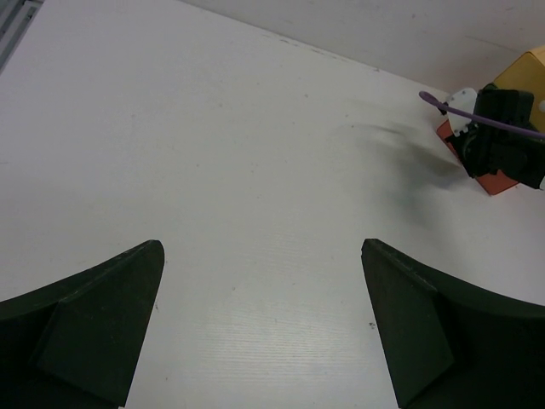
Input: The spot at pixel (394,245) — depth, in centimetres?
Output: around 53.9 centimetres
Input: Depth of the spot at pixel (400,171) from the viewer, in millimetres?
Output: around 621 millimetres
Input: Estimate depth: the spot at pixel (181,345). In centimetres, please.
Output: around 37.6 centimetres
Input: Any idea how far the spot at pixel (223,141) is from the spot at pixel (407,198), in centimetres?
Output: around 33.9 centimetres
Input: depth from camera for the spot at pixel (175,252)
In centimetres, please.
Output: around 41.9 centimetres
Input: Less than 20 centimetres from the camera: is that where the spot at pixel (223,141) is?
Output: no
